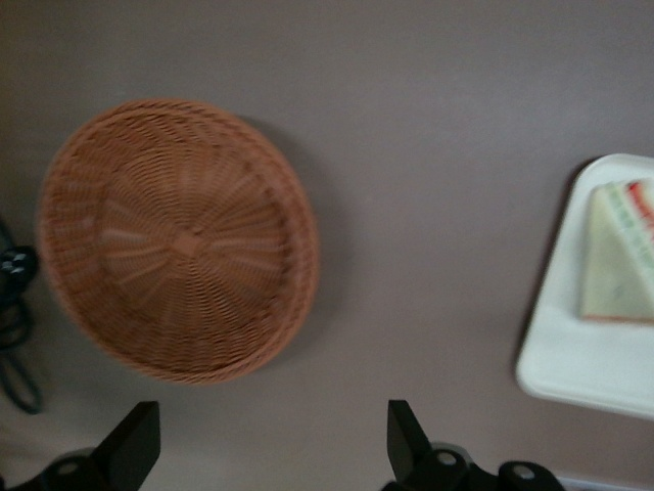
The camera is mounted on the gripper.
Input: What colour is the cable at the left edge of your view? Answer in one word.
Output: Black
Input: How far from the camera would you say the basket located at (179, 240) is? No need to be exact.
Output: 436 millimeters
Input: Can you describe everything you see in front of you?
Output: A round woven basket, which looks empty, sits on a plain greyish surface, with a white tray or plate at the right holding a wedge-shaped item that looks like a packaged sandwich. A dark coiled cable is at the left edge. My two black gripper fingers show along the bottom.
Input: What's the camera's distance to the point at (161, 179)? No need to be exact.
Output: 421 millimeters
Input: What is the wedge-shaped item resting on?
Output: It is resting on a white tray or plate with rounded corners.
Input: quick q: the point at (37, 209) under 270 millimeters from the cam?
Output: No
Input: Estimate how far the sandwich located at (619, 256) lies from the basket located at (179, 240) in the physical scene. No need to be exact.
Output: 463 millimeters
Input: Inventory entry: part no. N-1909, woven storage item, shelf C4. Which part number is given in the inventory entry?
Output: Part no. N-1909
